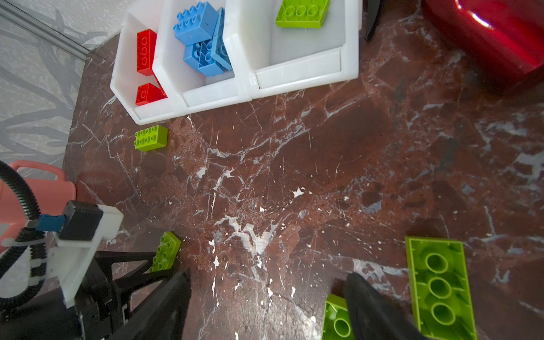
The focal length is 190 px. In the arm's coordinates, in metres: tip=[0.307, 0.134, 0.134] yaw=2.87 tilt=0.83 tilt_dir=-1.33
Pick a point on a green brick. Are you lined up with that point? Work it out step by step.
Green brick: at (337, 325)
Going straight down, the gripper lands at: (318, 247)
Offset right in the picture ≈ 0.017 m
Offset up in the picture ≈ -0.057 m
Picture right, in the arm's axes = (cos(yaw), sin(yaw)) = (cos(2.87), sin(2.87)) = (-0.963, 0.268)
Picture up, in the arm's axes = (-sin(yaw), cos(yaw)) = (-0.268, -0.963)
Move = offset right × picture right + offset up × picture up = 0.017 × (-0.963, 0.268) + (-0.057) × (-0.268, -0.963) = (-0.001, 0.059) m
New position = tip + move = (0.307, 0.134) + (-0.001, 0.059) = (0.306, 0.193) m
Length of the move = √((-0.001)² + 0.059²) = 0.059 m
Lined up (within 0.02 m)? 0.059 ≥ 0.02, so no
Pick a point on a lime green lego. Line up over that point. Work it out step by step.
Lime green lego: at (439, 279)
Going straight down, the gripper lands at: (318, 247)
Offset right in the picture ≈ 0.092 m
Offset up in the picture ≈ -0.013 m
Picture right, in the arm's axes = (cos(yaw), sin(yaw)) = (cos(2.87), sin(2.87)) = (-0.963, 0.268)
Picture up, in the arm's axes = (-sin(yaw), cos(yaw)) = (-0.268, -0.963)
Move = offset right × picture right + offset up × picture up = 0.092 × (-0.963, 0.268) + (-0.013) × (-0.268, -0.963) = (-0.085, 0.037) m
New position = tip + move = (0.307, 0.134) + (-0.085, 0.037) = (0.222, 0.171) m
Length of the move = √((-0.085)² + 0.037²) = 0.093 m
Lined up to begin with (within 0.02 m)? 0.093 ≥ 0.02, so no
